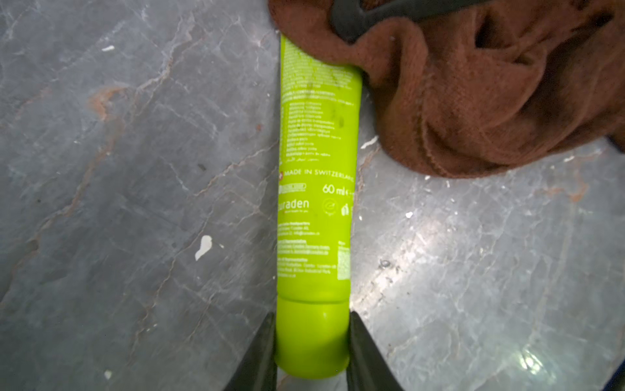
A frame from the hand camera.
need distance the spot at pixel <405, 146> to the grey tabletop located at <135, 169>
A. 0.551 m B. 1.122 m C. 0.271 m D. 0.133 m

D

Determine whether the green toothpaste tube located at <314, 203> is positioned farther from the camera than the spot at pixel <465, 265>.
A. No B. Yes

A

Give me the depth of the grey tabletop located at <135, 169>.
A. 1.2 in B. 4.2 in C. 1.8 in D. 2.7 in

B

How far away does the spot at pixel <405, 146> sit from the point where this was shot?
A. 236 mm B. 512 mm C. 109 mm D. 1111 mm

C

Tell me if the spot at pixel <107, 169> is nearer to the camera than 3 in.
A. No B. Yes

A

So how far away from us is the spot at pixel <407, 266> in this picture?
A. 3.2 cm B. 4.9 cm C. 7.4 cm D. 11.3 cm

D

